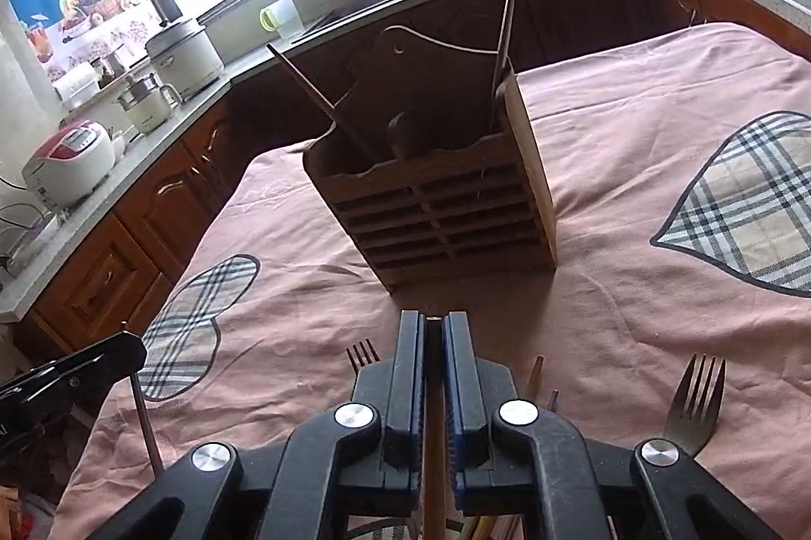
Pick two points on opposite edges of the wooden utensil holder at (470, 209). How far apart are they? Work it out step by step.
True span: about 18.6 cm
Edge pixels: (410, 30), (439, 278)
Apparent span = sqrt((439 - 410)^2 + (278 - 30)^2) = 250 px
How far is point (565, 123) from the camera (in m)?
0.47
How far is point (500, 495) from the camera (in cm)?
6.3
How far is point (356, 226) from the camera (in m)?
0.34
